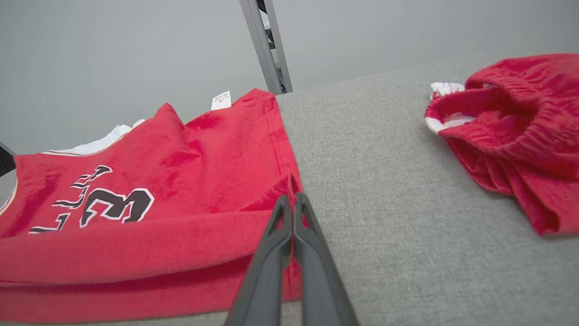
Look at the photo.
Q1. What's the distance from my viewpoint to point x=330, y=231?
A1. Approximately 14.3 cm.

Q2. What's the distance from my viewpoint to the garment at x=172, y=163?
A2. Approximately 20.7 cm.

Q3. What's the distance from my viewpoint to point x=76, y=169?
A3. Approximately 23.9 cm.

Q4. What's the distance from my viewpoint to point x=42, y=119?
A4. Approximately 62.3 cm.

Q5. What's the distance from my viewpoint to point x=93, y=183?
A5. Approximately 21.2 cm.

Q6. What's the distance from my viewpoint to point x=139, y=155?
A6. Approximately 21.6 cm.

